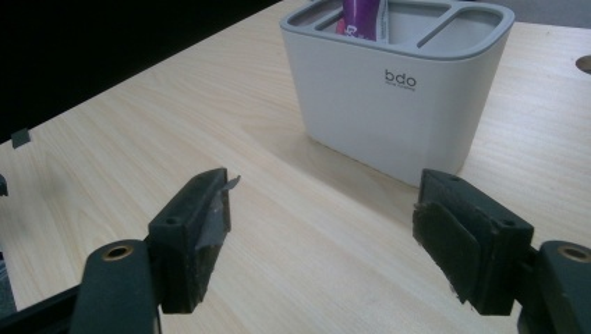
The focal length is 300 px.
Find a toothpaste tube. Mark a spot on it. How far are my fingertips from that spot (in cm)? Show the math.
Where the fingertips would meet: pixel (318, 184), depth ~ 11.2 cm
Toothpaste tube: pixel (364, 24), depth ~ 22.5 cm
Ahead = object depth - fingertip depth = 22.5 - 11.2 = 11.3 cm
Right of the fingertips ~ 4.3 cm
Down from the fingertips ~ -11.3 cm
Straight-line distance = sqrt(ahead**2 + right**2 + down**2) = sqrt(11.3**2 + 4.3**2 + (-11.3)**2) = 16.5 cm
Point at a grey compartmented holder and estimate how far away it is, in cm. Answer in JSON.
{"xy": [392, 95], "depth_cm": 19.3}
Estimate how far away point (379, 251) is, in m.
0.21
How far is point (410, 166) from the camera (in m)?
0.23
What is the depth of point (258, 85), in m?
0.40
